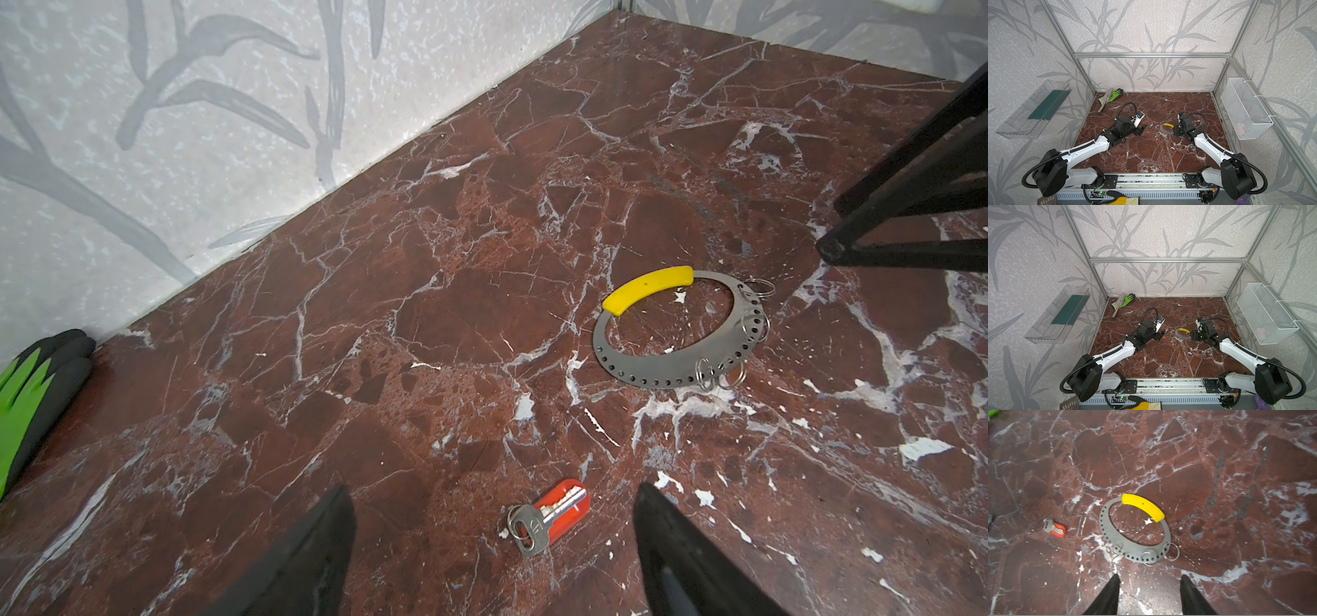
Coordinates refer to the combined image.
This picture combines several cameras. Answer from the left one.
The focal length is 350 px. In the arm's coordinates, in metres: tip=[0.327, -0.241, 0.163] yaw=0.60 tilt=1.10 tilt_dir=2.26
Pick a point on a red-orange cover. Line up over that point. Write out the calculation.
Red-orange cover: pixel (564, 523)
Spot straight below the gripper: (531, 545)
Gap right in the picture ≈ 0.022 m
Gap up in the picture ≈ 0.011 m
Picture right, in the arm's axes = (cos(yaw), sin(yaw)) = (cos(0.60), sin(0.60)) = (0.825, 0.565)
Picture up, in the arm's axes = (-sin(yaw), cos(yaw)) = (-0.565, 0.825)
Move = gap right × picture right + gap up × picture up = 0.022 × (0.825, 0.565) + 0.011 × (-0.565, 0.825) = (0.012, 0.022) m
Target = tip + move = (0.327, -0.241) + (0.012, 0.022) = (0.339, -0.219) m
Length of the move = √(0.012² + 0.022²) = 0.025 m
Lined up to begin with (within 0.02 m)? 0.025 ≥ 0.02, so no
